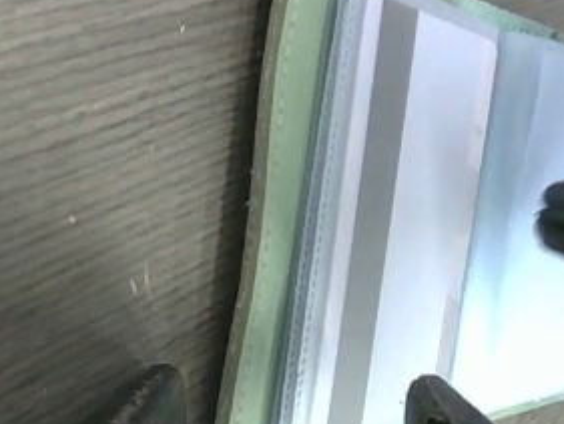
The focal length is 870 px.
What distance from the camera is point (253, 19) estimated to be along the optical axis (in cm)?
15.4

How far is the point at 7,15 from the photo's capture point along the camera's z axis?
0.394 ft

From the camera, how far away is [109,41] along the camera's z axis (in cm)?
13.3

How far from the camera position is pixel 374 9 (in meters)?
0.165

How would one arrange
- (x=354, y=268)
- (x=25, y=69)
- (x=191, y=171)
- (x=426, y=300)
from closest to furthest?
(x=25, y=69) < (x=191, y=171) < (x=354, y=268) < (x=426, y=300)

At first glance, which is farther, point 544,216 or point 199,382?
point 544,216

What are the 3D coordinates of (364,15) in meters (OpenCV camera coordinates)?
(0.015, -0.036, 0.163)

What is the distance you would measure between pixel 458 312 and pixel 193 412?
77mm

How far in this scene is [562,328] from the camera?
24.8cm

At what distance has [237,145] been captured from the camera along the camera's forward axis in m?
0.155

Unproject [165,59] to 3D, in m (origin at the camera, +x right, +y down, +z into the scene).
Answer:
(-0.018, -0.024, 0.141)

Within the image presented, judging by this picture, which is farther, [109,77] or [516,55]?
[516,55]

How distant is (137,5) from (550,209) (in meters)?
0.113

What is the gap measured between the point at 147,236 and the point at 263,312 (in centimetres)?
2.9

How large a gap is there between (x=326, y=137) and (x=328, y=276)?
2.7 cm

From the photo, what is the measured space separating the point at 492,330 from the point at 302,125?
9.1 centimetres

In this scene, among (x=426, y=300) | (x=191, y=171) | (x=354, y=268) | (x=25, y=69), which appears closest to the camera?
(x=25, y=69)

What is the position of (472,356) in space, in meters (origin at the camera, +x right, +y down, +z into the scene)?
(0.048, 0.036, 0.214)

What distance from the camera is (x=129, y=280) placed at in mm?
141

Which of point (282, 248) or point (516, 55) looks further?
point (516, 55)

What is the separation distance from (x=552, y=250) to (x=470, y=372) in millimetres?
37

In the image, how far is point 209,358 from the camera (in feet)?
0.515

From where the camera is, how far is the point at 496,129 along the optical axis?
205 mm
